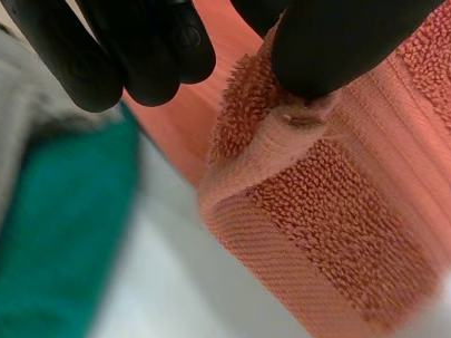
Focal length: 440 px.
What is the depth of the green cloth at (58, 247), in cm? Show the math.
Actual size ~ 6.2 cm
Edge pixels: (5, 222), (110, 273)
Size in pixels = sqrt((110 - 5)**2 + (273 - 222)**2) = 117 px
Distance from the camera = focal length * actual size / size in pixels = 440 * 6.2 / 117 = 23.3 cm
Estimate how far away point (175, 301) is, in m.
0.232
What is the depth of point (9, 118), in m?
0.222
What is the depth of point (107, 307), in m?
0.236
